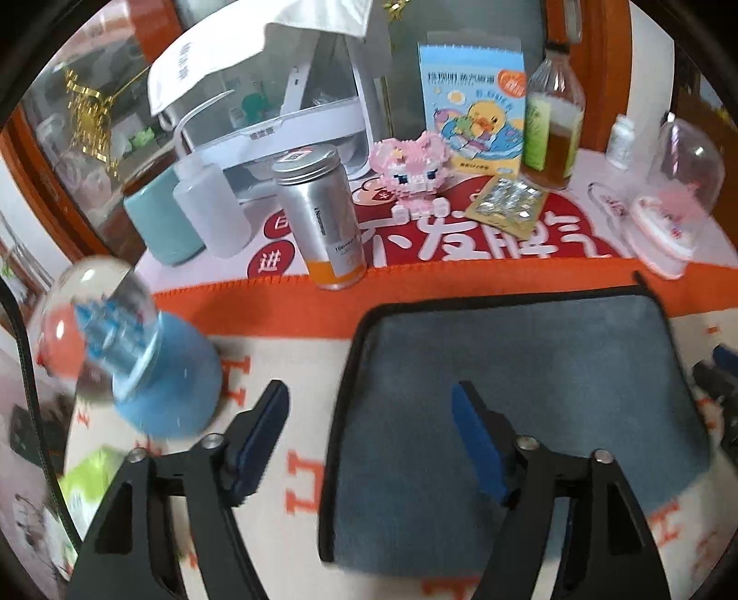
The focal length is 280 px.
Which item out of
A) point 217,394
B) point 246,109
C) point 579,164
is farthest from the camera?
point 579,164

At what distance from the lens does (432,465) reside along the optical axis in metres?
0.14

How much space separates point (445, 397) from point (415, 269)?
0.12 meters

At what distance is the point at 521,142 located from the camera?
0.855ft

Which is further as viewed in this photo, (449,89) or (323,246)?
(449,89)

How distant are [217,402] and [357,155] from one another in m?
0.32

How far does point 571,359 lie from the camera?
16.0 centimetres

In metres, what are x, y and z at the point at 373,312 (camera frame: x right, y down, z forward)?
(0.004, 0.000, 0.205)

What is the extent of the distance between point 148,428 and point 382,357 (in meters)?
0.18

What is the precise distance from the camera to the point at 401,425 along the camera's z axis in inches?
6.24

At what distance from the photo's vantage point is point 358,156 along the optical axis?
0.33 m

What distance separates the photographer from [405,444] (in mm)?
151

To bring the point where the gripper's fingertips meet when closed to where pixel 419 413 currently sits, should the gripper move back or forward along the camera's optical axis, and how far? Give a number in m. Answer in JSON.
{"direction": "forward", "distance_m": 0.031}

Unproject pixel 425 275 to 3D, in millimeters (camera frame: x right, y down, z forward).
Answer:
(49, -31, 236)

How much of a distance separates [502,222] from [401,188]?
108 mm

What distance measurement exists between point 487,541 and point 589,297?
0.20 m

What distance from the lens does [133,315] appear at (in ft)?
0.40

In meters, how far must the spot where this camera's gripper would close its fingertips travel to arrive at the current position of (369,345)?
0.06

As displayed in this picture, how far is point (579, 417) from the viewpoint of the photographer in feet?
0.45

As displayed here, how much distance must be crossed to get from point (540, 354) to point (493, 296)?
5.8 cm

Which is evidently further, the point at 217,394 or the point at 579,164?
the point at 579,164

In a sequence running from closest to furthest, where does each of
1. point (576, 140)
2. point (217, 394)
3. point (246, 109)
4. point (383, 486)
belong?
point (383, 486)
point (217, 394)
point (576, 140)
point (246, 109)

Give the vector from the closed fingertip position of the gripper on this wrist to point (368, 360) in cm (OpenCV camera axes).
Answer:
(0.1, -0.4, 5.5)

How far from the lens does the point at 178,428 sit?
0.532ft

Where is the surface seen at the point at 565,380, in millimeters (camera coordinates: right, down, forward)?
(133, 45, 153)

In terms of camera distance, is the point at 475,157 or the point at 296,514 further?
the point at 475,157

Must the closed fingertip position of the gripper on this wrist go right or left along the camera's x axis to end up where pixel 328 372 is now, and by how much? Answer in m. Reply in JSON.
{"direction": "left", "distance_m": 0.028}
